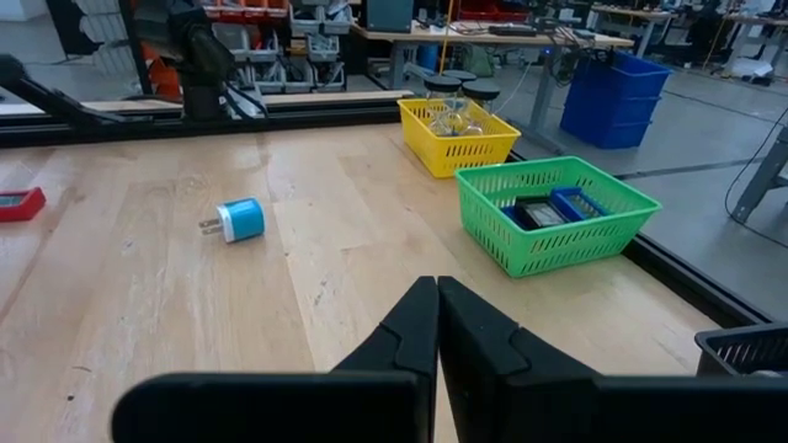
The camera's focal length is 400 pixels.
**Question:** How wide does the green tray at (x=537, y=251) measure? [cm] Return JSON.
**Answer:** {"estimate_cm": 16.7}

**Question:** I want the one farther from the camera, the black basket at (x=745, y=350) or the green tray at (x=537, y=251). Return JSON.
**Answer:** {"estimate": "green tray"}

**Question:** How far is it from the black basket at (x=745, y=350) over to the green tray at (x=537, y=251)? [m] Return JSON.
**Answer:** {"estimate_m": 0.135}

